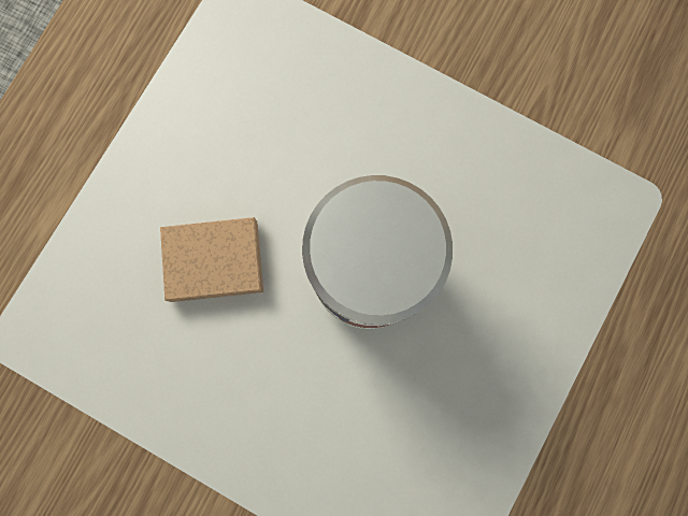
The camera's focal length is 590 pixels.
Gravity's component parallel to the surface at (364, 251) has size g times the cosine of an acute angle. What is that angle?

90°

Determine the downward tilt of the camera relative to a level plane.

82°

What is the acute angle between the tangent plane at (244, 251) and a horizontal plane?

0°

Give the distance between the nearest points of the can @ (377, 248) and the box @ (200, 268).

33 mm

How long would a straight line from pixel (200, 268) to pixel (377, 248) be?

144 mm

